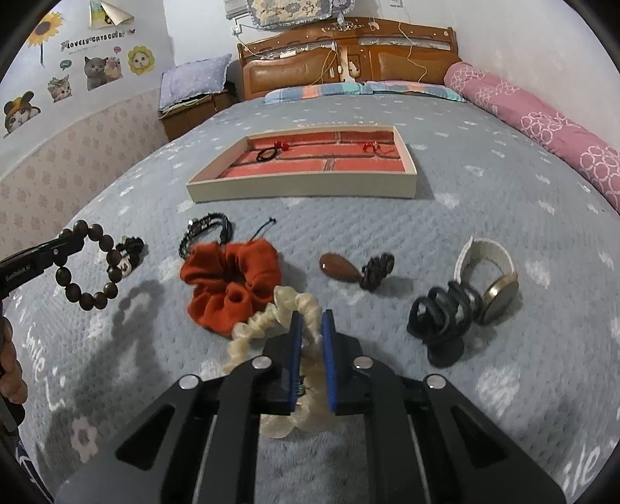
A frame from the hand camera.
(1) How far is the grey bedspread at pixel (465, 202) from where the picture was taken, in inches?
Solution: 10.1 inches
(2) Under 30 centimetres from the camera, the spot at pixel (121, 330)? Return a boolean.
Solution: true
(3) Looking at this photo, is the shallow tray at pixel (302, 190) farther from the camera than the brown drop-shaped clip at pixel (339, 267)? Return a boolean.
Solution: true
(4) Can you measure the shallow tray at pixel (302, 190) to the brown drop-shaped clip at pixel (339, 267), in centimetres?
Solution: 14.0 centimetres
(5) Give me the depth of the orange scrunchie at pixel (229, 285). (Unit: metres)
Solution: 0.173 metres
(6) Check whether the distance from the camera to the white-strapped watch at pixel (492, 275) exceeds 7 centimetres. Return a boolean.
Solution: true
